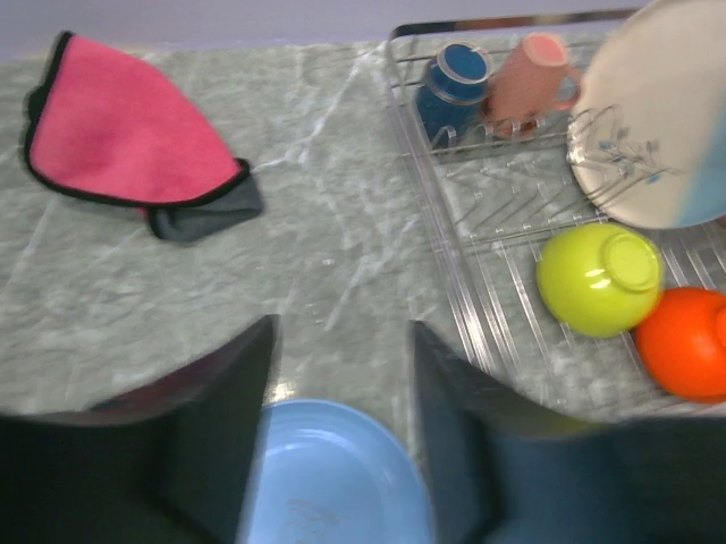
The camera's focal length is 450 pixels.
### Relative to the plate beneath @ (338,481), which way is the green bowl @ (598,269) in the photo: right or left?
right

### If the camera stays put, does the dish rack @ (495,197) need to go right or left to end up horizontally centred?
left

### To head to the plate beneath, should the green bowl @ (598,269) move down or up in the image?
down

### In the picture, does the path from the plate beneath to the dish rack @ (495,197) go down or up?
up

